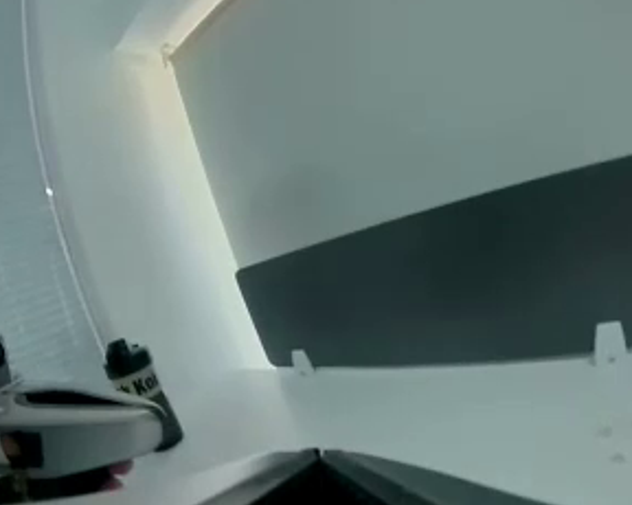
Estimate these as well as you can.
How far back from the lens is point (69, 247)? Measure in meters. 0.697 meters.
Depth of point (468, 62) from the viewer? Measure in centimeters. 53.2 centimeters.
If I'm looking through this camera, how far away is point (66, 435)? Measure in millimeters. 131 millimeters.
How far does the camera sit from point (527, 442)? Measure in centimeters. 28.2 centimeters.
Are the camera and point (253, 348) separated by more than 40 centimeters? Yes.
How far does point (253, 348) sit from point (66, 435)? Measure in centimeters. 87.8 centimeters.
